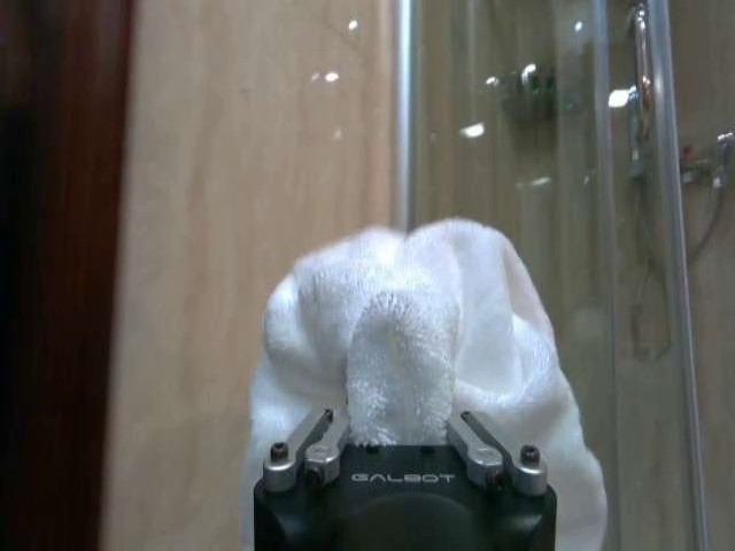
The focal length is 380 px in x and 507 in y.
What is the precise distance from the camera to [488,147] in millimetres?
725

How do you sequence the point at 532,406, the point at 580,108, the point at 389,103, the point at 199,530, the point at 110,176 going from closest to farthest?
the point at 532,406 → the point at 110,176 → the point at 199,530 → the point at 580,108 → the point at 389,103

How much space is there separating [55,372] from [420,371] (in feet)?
1.251

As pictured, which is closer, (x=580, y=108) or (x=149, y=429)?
(x=149, y=429)

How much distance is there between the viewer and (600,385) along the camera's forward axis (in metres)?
0.568

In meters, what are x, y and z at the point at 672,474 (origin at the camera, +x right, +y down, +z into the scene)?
(0.426, 0.206, 0.522)

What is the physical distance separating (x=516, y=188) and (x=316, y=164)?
1.190 feet

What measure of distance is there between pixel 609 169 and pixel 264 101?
0.545 m

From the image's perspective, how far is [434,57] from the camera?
2.736 feet

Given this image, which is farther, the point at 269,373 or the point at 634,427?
the point at 634,427

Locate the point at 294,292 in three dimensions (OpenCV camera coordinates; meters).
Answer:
(-0.048, 0.006, 0.232)

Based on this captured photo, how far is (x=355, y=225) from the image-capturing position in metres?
0.718

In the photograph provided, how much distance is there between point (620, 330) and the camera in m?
0.560

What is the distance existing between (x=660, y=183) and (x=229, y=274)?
0.648 m

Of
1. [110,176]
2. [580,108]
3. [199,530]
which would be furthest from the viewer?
[580,108]

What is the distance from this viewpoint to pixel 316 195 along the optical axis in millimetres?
644

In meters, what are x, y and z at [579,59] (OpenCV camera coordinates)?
(0.352, -0.280, 0.625)

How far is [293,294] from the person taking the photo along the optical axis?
23.2 centimetres

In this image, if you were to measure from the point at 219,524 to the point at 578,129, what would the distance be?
2.315 feet

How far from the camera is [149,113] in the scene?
44.6 cm

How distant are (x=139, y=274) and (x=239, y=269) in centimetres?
12.7

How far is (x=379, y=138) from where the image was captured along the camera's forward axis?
0.791m

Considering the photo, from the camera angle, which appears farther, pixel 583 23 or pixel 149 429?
pixel 583 23
